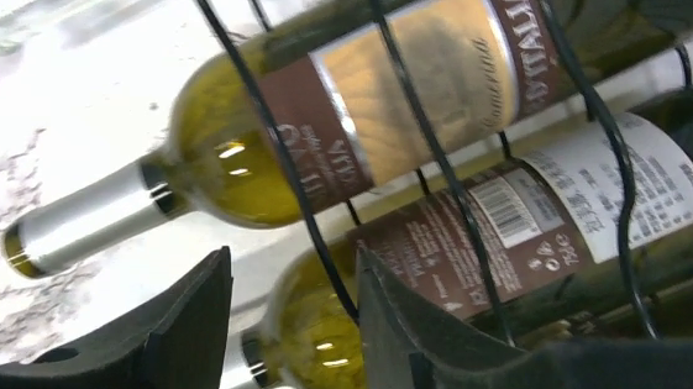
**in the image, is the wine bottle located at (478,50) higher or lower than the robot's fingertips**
Higher

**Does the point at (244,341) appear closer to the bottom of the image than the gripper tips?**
Yes

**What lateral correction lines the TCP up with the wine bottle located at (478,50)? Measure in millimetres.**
Right by 59 millimetres

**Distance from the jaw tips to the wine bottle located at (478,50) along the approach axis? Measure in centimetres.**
5.3 centimetres

